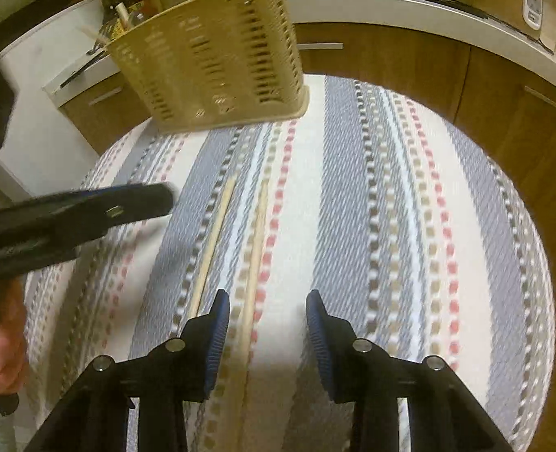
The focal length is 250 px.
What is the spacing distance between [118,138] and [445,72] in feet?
2.673

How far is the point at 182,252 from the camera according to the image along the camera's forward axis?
0.603ft

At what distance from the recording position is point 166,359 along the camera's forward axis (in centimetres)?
6.5

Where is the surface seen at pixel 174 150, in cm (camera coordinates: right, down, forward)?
(-11.5, -8.6, 25.8)

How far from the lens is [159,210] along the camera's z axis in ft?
0.424

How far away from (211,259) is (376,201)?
0.126 metres

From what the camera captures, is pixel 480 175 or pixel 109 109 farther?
pixel 109 109

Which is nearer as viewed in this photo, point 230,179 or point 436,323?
point 436,323

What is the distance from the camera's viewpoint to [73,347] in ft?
0.516

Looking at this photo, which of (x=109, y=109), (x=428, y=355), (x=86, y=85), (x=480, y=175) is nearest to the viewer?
(x=428, y=355)

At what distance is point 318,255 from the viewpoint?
0.161m

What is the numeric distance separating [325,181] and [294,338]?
4.58 inches

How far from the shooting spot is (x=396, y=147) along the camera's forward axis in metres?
0.194

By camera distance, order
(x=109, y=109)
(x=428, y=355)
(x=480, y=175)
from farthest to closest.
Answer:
(x=109, y=109), (x=480, y=175), (x=428, y=355)

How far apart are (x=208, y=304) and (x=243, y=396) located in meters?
0.065

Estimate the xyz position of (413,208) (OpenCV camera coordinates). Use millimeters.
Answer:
(98, -14, 163)

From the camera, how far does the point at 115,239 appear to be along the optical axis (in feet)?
0.691

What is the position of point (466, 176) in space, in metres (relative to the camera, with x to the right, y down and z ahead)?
(0.159, -0.043, 0.165)

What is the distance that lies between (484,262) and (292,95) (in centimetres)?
21.7

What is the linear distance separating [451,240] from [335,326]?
4.57 inches

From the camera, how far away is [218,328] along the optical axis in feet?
0.293

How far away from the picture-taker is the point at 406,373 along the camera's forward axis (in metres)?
0.060

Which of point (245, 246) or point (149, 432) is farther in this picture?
point (245, 246)
